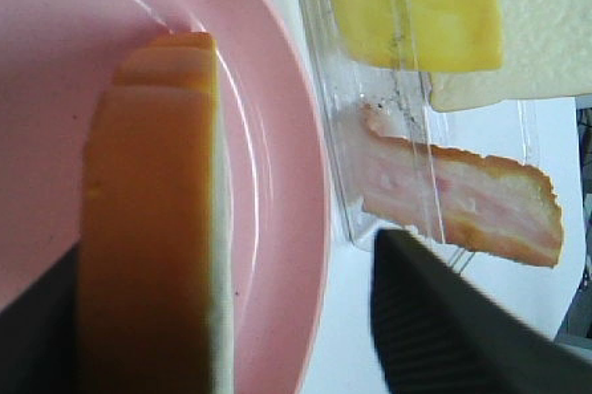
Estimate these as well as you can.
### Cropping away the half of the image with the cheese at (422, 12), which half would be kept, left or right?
left

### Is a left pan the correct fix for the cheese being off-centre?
no

